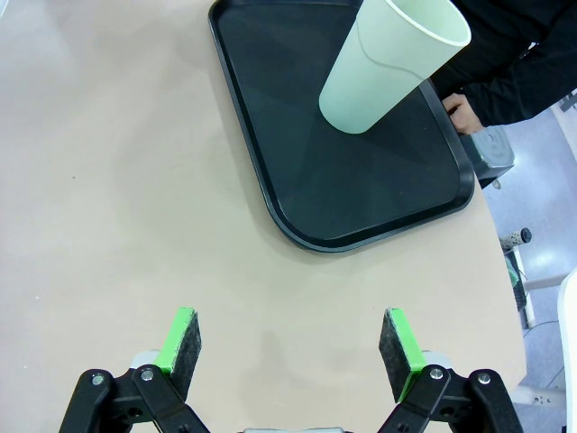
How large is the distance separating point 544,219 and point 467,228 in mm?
1953

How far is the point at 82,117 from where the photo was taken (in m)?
0.27

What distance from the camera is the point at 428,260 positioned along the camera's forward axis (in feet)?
1.06

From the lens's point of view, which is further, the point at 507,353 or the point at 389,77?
the point at 507,353

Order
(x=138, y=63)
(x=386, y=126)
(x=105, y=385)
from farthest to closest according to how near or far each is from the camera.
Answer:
(x=386, y=126) > (x=138, y=63) > (x=105, y=385)

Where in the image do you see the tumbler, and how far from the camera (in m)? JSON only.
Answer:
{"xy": [392, 63], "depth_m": 0.223}

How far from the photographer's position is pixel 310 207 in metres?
0.30

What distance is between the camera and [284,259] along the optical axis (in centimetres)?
28.5

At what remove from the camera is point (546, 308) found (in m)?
1.47

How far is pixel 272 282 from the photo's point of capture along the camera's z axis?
277 mm

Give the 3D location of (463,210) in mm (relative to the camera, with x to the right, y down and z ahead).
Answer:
(211, -15, 355)

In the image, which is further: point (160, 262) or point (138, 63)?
point (138, 63)

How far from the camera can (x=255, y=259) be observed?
0.28 metres

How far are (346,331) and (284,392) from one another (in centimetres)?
7.9

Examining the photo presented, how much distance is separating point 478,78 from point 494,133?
77.8 cm

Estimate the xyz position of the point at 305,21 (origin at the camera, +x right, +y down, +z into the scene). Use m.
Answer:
(0.020, -0.265, 0.369)

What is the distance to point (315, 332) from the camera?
0.28 metres

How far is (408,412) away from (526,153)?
7.862 feet
